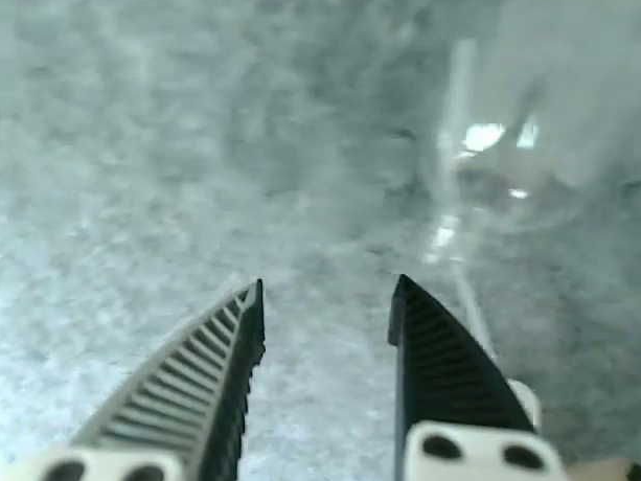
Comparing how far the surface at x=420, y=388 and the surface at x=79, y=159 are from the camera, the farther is the surface at x=79, y=159.
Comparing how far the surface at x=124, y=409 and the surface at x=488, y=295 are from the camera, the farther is the surface at x=488, y=295.
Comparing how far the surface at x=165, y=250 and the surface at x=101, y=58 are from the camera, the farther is the surface at x=165, y=250.
